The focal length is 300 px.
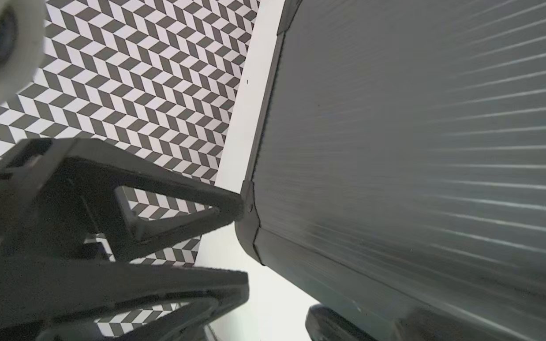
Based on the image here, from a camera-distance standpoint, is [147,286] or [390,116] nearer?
[147,286]

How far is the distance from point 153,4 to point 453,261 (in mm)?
684

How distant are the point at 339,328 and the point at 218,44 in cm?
66.1

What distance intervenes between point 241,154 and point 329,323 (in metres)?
0.426

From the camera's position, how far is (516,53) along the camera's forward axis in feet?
0.330

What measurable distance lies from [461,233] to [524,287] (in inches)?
0.79

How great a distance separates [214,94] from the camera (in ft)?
2.254

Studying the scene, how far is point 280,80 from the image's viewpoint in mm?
251

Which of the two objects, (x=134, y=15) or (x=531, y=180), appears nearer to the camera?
(x=531, y=180)

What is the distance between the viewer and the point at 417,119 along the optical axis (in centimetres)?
12.3

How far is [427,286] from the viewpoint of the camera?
0.337 ft

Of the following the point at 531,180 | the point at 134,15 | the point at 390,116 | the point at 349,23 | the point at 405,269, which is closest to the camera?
the point at 531,180

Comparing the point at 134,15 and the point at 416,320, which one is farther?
the point at 134,15

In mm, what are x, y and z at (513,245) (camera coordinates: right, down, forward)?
(70, 20, 89)

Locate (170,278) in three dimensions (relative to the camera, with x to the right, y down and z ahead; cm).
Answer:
(-3.7, 3.7, 10.8)

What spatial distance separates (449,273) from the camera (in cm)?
10.0

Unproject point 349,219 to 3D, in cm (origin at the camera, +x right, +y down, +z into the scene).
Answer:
(3.5, 2.1, 13.9)

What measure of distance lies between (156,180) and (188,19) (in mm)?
604

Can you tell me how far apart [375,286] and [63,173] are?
0.138m

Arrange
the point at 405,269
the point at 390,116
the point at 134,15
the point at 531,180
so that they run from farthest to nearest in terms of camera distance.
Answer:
the point at 134,15 > the point at 390,116 > the point at 405,269 > the point at 531,180

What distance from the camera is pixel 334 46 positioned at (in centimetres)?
19.1

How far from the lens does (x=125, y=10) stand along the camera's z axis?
575 millimetres

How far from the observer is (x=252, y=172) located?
25.1 centimetres
